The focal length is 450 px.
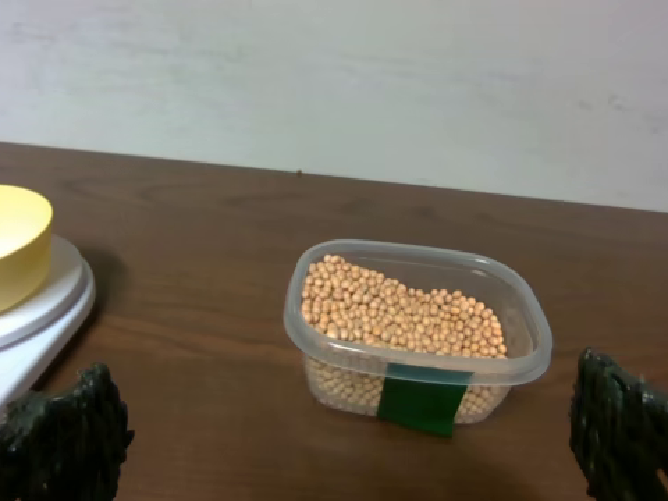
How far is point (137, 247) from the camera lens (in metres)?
0.430

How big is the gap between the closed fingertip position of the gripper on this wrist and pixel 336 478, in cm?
18.3

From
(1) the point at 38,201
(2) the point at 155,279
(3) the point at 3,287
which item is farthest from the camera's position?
(2) the point at 155,279

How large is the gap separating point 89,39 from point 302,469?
540mm

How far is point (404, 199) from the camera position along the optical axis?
0.564 meters

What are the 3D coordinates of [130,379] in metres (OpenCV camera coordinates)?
(-0.135, 0.085, 0.299)

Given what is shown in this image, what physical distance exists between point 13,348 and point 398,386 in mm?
238

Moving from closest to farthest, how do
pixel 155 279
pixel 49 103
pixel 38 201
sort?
pixel 38 201, pixel 155 279, pixel 49 103

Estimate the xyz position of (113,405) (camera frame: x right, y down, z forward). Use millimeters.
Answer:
(-45, 32, 93)

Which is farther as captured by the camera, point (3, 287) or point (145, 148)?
point (145, 148)

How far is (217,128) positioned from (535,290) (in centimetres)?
42.6

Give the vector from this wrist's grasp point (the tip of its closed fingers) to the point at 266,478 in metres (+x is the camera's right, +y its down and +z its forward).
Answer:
(-0.037, 0.091, 0.154)

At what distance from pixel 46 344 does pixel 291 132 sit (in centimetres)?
38.8

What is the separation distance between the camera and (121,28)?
52.6cm

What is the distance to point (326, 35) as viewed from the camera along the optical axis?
1.725 ft

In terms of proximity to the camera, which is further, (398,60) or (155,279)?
(398,60)

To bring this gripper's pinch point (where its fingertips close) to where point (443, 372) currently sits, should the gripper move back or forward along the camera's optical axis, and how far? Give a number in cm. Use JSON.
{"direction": "forward", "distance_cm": 13.9}

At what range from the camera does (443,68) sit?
1.768 ft

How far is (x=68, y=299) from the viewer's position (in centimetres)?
31.2

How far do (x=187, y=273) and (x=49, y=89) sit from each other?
359 mm

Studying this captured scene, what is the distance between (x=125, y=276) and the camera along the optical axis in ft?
1.282

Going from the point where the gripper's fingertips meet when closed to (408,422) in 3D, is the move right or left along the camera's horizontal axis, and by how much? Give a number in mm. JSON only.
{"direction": "right", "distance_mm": 46}

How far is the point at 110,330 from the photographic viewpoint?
334mm

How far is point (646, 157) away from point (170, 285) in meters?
0.603

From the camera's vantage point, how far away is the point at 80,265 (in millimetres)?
340

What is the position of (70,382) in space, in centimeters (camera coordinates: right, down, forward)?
(-17.1, 8.5, 29.2)

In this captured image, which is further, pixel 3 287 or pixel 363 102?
pixel 363 102
